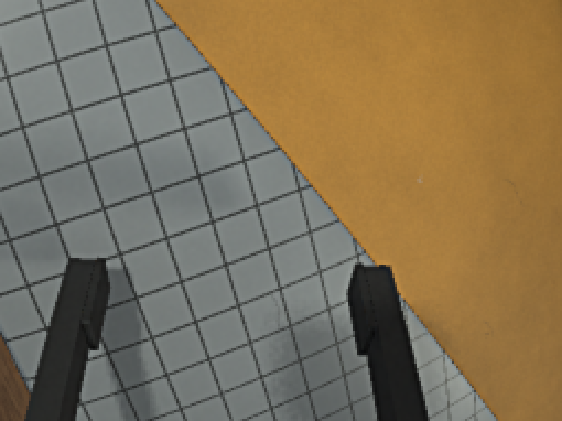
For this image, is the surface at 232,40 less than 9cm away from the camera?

No.

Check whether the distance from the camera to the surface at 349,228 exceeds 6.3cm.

Yes.

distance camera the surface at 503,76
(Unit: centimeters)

I'd estimate 15.1cm.

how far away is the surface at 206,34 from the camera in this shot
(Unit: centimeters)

That's 11.6cm.

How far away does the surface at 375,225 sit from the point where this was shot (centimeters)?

Approximately 14.4cm.

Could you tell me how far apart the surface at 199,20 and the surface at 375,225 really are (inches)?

I get 2.8in.

